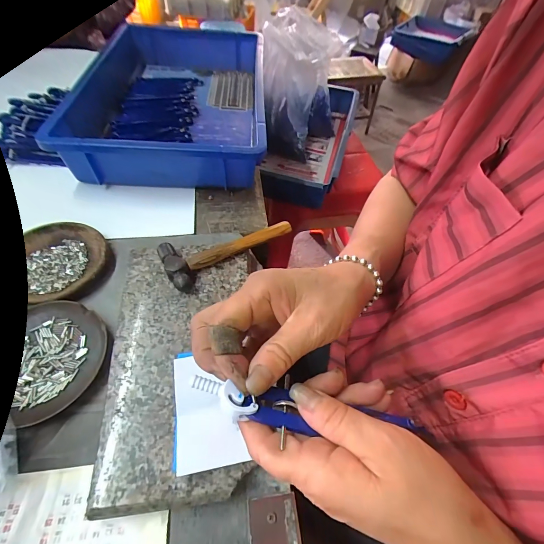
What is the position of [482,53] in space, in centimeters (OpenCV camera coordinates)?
(13.5, -14.1, 19.6)

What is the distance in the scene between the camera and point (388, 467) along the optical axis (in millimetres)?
150

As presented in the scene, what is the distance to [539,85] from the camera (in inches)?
6.97

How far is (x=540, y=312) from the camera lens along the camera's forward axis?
0.16 metres

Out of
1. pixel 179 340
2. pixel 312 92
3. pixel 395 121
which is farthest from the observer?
pixel 395 121

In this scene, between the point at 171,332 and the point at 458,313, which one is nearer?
the point at 458,313

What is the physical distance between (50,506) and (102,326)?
0.15m

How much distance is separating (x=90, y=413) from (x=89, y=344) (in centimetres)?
6.5

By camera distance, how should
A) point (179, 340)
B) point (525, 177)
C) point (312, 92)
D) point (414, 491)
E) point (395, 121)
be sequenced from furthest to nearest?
point (395, 121) → point (312, 92) → point (179, 340) → point (525, 177) → point (414, 491)

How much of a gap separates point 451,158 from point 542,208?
0.289 feet

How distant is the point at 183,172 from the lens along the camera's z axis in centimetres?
42.9

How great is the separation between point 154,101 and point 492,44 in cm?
56.9

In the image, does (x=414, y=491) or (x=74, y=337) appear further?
(x=74, y=337)

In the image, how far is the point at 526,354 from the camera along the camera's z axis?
161 mm

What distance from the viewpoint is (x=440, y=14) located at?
6.904 feet

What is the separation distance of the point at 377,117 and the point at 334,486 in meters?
2.15

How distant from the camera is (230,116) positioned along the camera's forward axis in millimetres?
591

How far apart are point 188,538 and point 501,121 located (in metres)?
0.37

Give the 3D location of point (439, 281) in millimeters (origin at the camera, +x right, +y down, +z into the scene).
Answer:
(111, 6, 204)

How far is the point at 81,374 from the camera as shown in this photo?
28.6 centimetres

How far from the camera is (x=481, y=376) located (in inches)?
7.10

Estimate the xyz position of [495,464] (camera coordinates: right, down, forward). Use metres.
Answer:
(0.120, 0.103, 0.164)

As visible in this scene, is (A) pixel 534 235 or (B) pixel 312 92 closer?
(A) pixel 534 235
